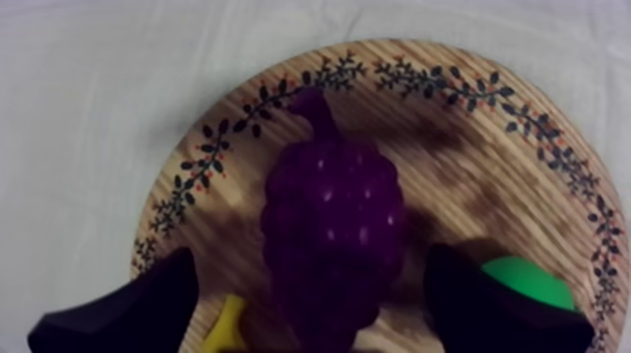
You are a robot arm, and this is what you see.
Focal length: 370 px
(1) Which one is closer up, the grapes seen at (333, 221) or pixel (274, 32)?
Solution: I'd say the grapes seen at (333, 221).
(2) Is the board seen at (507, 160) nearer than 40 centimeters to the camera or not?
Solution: Yes.
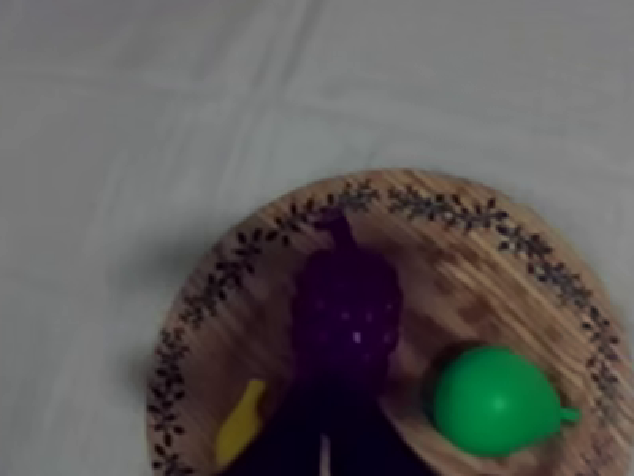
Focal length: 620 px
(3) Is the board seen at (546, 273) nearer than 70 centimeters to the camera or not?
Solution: Yes.
